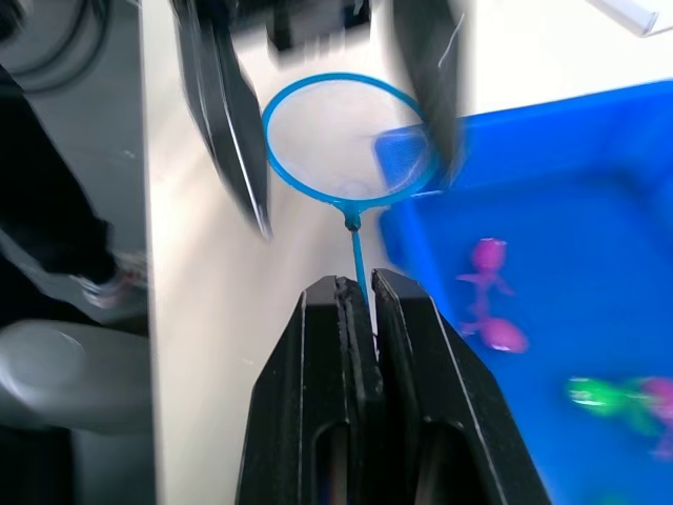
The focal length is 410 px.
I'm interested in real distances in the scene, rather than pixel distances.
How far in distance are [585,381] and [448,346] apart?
19.3 centimetres

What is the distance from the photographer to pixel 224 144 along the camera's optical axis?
11.5cm

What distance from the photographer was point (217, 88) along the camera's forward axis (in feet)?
0.38

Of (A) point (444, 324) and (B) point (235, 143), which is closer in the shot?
(A) point (444, 324)

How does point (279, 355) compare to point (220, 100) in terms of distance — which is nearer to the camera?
point (279, 355)

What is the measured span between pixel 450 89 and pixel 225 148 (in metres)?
0.07

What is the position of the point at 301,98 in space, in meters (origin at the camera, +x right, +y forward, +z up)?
(-0.014, 0.169, 0.062)

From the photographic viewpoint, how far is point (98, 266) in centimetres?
94.7

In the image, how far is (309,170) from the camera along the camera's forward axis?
145 mm

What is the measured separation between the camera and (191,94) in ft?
0.40

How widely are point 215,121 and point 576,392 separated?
0.22 metres

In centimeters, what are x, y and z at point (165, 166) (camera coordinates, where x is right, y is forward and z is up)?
(-14.6, 35.0, 7.1)

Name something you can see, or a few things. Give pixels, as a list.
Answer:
- small net (342,140)

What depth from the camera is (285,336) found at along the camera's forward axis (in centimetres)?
7.0

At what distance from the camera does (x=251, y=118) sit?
0.12 metres

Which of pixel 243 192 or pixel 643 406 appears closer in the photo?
pixel 243 192

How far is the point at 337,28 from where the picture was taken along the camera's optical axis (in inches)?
5.58

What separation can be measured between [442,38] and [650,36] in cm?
45.5
